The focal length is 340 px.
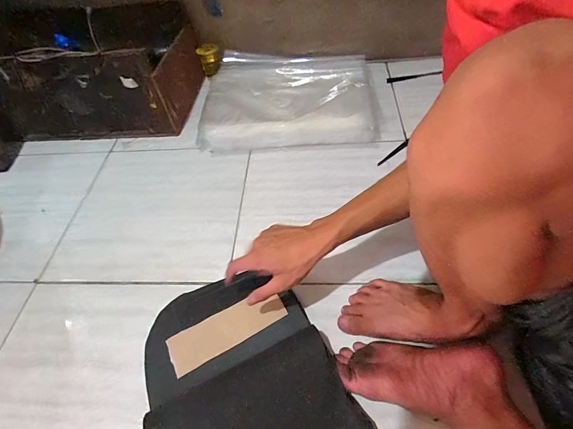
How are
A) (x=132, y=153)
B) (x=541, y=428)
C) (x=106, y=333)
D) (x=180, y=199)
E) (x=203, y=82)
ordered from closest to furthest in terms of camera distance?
(x=541, y=428) < (x=106, y=333) < (x=180, y=199) < (x=132, y=153) < (x=203, y=82)

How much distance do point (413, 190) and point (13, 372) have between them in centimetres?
69.2

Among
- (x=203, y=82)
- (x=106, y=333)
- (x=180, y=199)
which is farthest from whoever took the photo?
(x=203, y=82)

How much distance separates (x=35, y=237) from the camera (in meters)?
0.765

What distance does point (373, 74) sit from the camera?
0.949 metres

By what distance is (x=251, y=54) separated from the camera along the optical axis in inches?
40.52

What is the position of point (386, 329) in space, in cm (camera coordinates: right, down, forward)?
(15.7, 18.1, 53.2)

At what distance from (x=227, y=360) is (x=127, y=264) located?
310mm

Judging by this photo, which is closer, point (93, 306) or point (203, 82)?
point (93, 306)

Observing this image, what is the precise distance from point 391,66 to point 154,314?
88.1 centimetres

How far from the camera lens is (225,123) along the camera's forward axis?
87.4 centimetres

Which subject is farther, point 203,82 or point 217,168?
point 203,82

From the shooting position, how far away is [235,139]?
2.840 feet

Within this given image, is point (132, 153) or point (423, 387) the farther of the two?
point (132, 153)

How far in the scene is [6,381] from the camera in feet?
1.825

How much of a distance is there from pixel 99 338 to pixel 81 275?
0.473 feet

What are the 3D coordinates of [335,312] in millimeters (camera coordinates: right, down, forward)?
(86, 171, 591)

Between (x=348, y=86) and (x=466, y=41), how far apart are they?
68.1 centimetres

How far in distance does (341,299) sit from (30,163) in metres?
0.901

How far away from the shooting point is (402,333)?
1.717 ft

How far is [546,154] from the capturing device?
0.611ft

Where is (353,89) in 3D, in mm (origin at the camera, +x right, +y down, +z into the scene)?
(178, -332, 899)

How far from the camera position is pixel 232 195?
78.4 cm
